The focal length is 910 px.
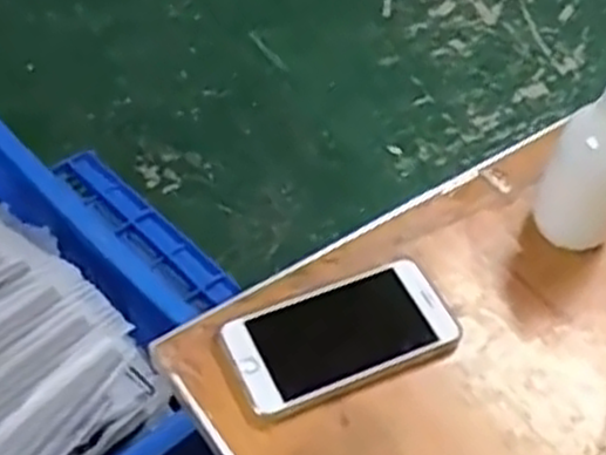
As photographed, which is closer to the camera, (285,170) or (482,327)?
(482,327)

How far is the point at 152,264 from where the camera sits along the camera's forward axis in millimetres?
943

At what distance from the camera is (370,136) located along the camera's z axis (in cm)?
178.0

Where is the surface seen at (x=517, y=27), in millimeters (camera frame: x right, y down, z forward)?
(474, -442, 2015)

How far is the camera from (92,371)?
674 millimetres

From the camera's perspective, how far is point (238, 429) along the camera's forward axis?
59.9cm

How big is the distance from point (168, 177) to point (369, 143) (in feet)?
1.330

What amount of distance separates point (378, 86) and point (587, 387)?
1.213 metres

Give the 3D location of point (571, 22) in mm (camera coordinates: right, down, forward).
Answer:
(599, -456, 2036)

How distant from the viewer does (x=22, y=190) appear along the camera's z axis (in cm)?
84.7

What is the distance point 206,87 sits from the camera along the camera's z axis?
1864 mm

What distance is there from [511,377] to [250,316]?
0.613 ft

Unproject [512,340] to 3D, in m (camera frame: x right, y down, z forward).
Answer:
(0.152, 0.082, 0.666)

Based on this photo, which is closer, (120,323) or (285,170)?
(120,323)

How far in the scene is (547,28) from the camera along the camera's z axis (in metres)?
2.009

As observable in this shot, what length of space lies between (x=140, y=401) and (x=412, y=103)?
1.185 meters

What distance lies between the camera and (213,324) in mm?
644

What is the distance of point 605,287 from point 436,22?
142.1cm

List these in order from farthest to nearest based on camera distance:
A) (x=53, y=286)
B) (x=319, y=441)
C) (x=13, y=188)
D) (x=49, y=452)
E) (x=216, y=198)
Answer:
(x=216, y=198)
(x=13, y=188)
(x=53, y=286)
(x=49, y=452)
(x=319, y=441)

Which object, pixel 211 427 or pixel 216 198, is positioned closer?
pixel 211 427

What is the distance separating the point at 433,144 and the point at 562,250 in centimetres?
105.8

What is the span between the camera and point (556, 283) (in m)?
0.706

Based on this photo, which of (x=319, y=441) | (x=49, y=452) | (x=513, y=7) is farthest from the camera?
(x=513, y=7)
